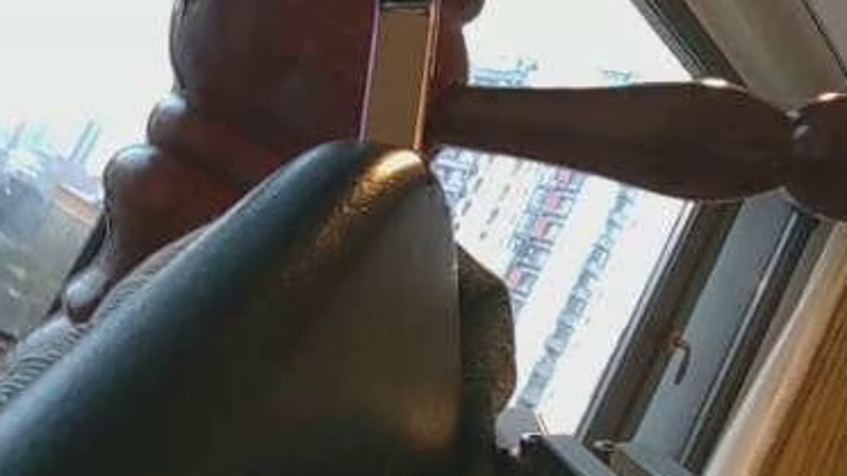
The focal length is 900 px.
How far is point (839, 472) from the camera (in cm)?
222.8
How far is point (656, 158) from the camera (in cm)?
20.6
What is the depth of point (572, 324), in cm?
208.3
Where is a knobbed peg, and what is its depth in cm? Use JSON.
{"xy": [700, 142], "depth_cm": 20.2}
